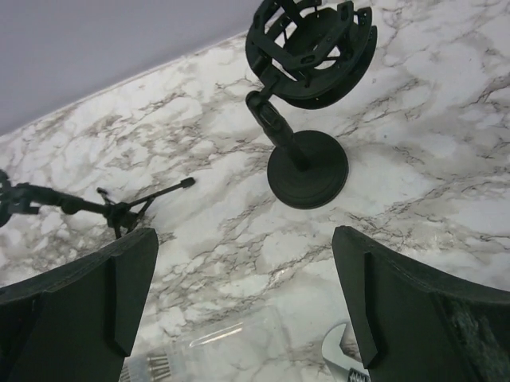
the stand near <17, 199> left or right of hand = Left
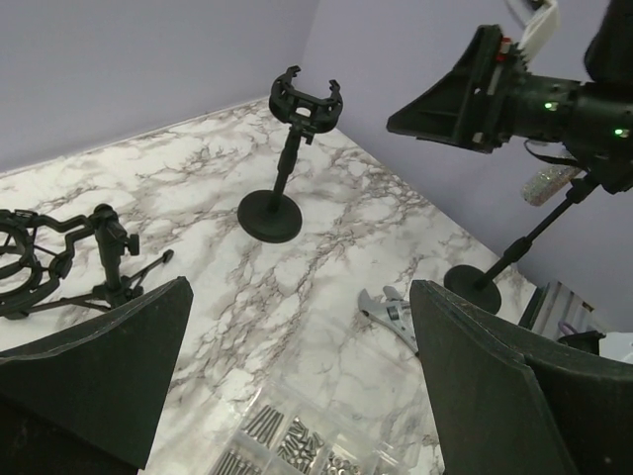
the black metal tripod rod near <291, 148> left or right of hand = Left
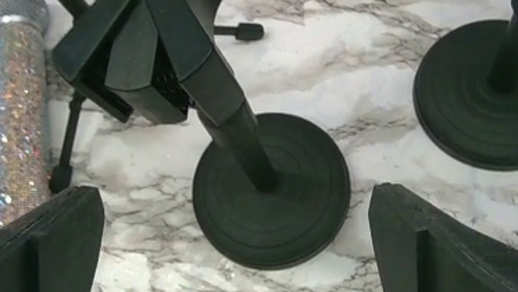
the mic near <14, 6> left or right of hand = Left
